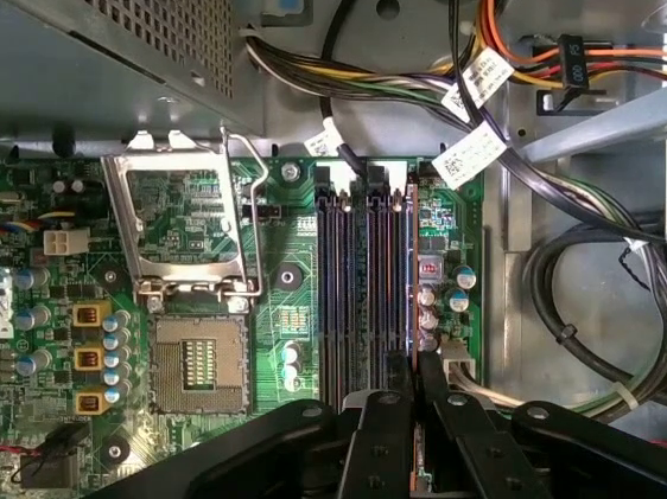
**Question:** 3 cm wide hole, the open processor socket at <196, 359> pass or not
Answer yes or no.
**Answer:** no

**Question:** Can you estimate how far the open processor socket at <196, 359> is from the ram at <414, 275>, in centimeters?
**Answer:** 9.9

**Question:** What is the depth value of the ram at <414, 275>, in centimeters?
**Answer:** 18.6

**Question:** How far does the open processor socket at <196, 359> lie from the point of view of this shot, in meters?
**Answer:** 0.196

